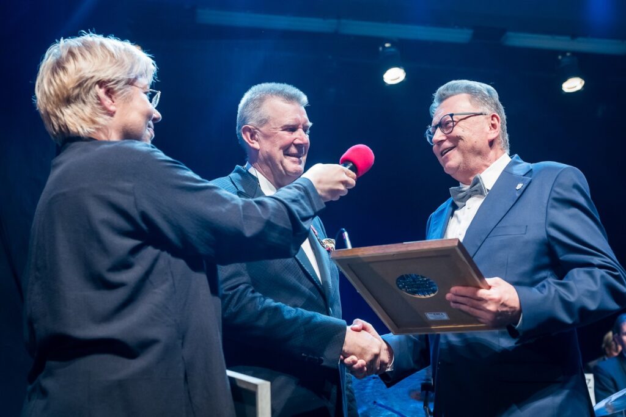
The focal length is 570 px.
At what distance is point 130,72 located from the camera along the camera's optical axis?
68.6 inches

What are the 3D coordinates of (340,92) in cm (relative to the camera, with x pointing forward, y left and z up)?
(595, -29, 122)

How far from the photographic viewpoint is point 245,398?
1.58 meters

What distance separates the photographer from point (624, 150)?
22.0 feet

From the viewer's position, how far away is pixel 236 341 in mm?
2207

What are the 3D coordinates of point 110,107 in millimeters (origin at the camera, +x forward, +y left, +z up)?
(1691, 602, 300)

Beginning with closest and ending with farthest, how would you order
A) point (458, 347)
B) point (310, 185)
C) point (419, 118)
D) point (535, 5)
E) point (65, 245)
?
point (65, 245), point (310, 185), point (458, 347), point (535, 5), point (419, 118)

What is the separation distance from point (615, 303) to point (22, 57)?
2944 mm

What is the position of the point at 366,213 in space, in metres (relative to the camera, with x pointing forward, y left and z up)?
(6.68, -0.63, -0.06)

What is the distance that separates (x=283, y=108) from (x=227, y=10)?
2.46m

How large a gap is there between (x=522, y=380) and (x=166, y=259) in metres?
1.31

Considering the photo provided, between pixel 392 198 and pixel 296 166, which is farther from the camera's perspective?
pixel 392 198

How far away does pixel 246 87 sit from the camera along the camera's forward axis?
565 centimetres

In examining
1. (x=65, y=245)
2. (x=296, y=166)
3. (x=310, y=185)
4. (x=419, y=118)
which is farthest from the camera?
(x=419, y=118)

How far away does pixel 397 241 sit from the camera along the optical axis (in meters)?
6.65

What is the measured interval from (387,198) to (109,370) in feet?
18.2

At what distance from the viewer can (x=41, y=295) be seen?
1484 mm

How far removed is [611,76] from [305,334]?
5262 mm

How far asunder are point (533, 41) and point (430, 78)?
104cm

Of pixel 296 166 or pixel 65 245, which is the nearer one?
pixel 65 245

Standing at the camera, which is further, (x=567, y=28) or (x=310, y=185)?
(x=567, y=28)

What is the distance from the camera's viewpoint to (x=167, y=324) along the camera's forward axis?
4.80 ft

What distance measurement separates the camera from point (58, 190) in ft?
4.97
